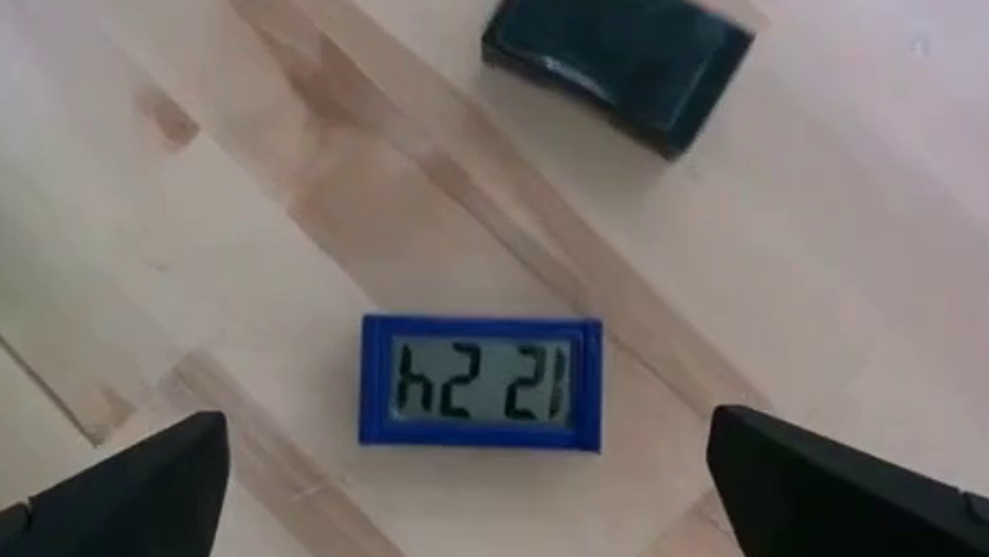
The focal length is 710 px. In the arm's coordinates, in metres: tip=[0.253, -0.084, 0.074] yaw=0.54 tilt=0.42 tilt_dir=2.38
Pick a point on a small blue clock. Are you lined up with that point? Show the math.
Small blue clock: pixel (482, 383)
Where the gripper would land: (497, 412)
Gap right in the picture ≈ -0.004 m
Gap up in the picture ≈ 0.007 m
Picture right, in the arm's axes = (cos(yaw), sin(yaw)) = (cos(0.54), sin(0.54)) = (0.858, 0.514)
Picture up, in the arm's axes = (-sin(yaw), cos(yaw)) = (-0.514, 0.858)
Move = gap right × picture right + gap up × picture up = -0.004 × (0.858, 0.514) + 0.007 × (-0.514, 0.858) = (-0.007, 0.004) m
Target = tip + move = (0.253, -0.084) + (-0.007, 0.004) = (0.246, -0.080) m
Length of the move = √((-0.007)² + 0.004²) = 0.008 m
Lined up (within 0.02 m)? 0.008 < 0.02, so yes
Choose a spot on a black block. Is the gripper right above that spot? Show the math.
Black block: pixel (618, 42)
Where the gripper would land: (497, 412)
Gap right in the picture ≈ 0.031 m
Gap up in the picture ≈ 0.093 m
Picture right, in the arm's axes = (cos(yaw), sin(yaw)) = (cos(0.54), sin(0.54)) = (0.858, 0.514)
Picture up, in the arm's axes = (-sin(yaw), cos(yaw)) = (-0.514, 0.858)
Move = gap right × picture right + gap up × picture up = 0.031 × (0.858, 0.514) + 0.093 × (-0.514, 0.858) = (-0.021, 0.096) m
Target = tip + move = (0.253, -0.084) + (-0.021, 0.096) = (0.232, 0.012) m
Length of the move = √((-0.021)² + 0.096²) = 0.098 m
Lined up (within 0.02 m)? 0.098 ≥ 0.02, so no
